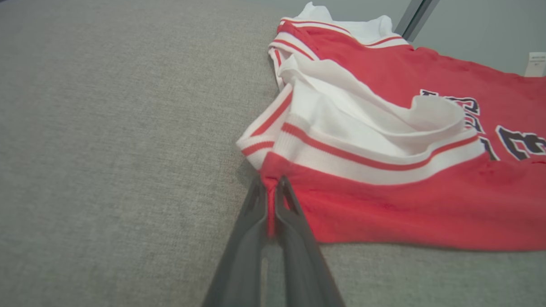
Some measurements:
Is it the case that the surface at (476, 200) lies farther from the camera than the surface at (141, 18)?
no
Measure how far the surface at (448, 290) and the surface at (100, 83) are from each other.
0.243 m
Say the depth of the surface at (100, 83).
0.148 m
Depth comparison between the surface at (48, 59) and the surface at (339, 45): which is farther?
the surface at (339, 45)
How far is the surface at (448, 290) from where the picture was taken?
0.106 m
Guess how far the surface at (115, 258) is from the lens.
0.091 m
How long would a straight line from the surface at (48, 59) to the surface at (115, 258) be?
0.164 m
